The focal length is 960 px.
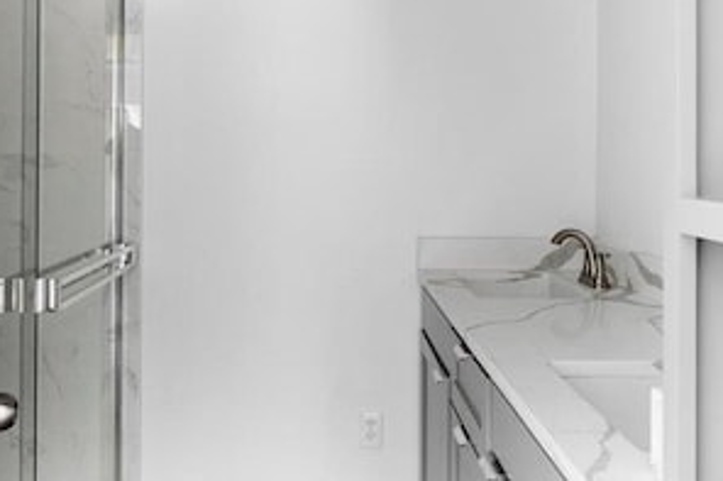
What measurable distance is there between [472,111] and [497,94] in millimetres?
99

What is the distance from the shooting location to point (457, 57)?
3.16 metres

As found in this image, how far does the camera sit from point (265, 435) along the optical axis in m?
3.22

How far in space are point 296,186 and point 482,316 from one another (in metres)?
0.99

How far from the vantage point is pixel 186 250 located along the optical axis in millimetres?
3172

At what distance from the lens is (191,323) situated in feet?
10.5

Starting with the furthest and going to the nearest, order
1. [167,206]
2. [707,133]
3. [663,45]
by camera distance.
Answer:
[167,206] > [663,45] > [707,133]

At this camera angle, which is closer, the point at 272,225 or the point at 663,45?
the point at 663,45

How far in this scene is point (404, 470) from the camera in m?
3.24

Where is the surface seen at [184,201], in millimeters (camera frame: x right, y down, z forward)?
(-588, -132, 3159)

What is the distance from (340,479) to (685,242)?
2.32m

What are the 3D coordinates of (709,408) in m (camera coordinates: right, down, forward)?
(0.40, 0.19, 1.12)

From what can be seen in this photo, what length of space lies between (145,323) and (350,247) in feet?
2.38

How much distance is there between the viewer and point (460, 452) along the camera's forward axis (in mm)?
2383

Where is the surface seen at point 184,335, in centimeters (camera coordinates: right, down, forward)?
(-59, 31, 319)

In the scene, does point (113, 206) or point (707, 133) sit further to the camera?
point (113, 206)

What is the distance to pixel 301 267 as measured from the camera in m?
3.20

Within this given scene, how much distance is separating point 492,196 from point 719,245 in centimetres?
211

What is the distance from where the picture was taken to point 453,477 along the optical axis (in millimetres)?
2517

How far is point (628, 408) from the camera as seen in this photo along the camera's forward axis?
1.99 metres

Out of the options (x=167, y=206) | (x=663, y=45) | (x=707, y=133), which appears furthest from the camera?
(x=167, y=206)

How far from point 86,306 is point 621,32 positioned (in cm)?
180
